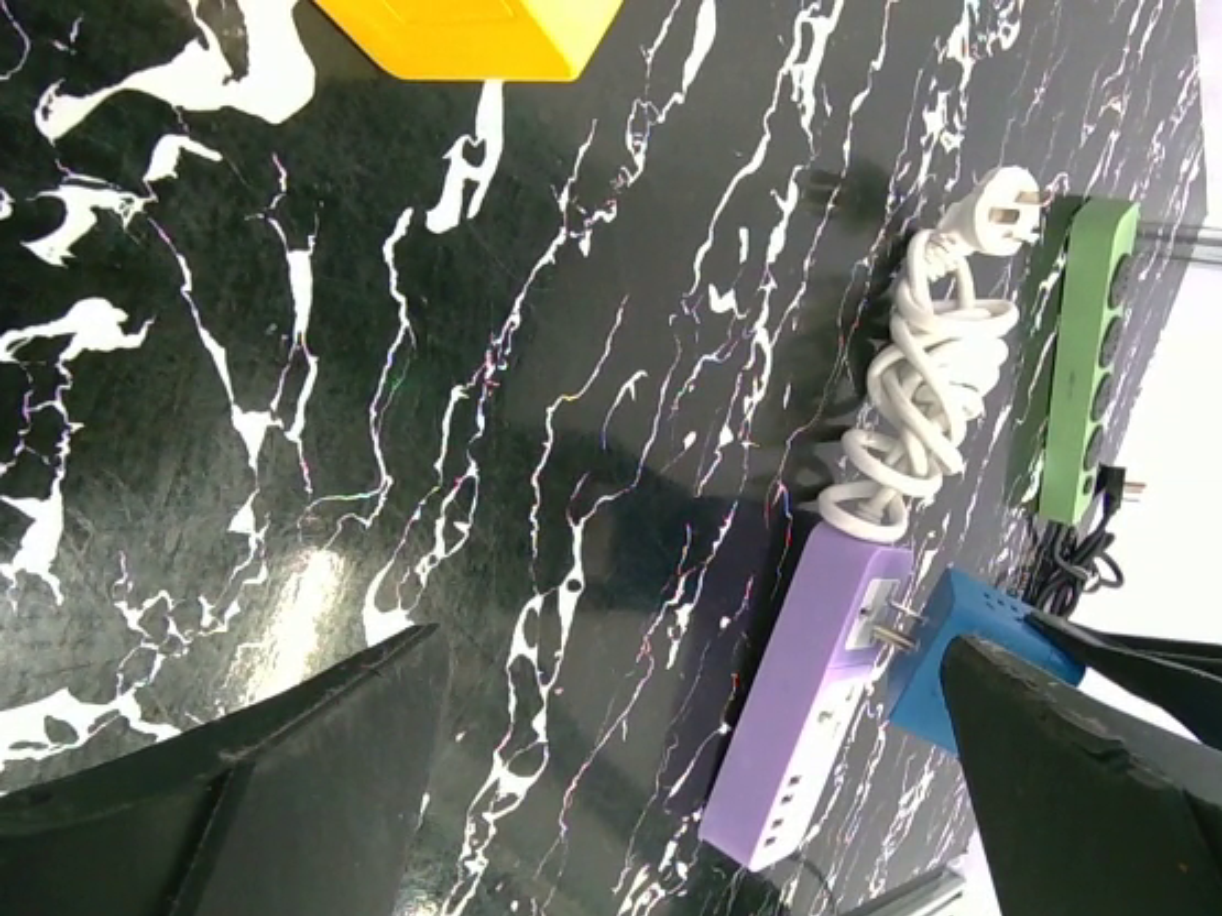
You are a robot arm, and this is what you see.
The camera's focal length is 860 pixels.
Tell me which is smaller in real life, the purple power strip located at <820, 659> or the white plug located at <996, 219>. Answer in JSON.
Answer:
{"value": "white plug"}
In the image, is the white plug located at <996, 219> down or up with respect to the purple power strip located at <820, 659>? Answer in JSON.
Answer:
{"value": "up"}
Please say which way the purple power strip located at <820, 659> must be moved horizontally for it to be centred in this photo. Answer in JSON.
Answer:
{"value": "left"}
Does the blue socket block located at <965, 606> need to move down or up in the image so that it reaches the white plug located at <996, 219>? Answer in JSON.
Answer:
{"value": "up"}
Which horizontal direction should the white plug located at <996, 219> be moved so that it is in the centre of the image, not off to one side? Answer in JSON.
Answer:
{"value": "left"}
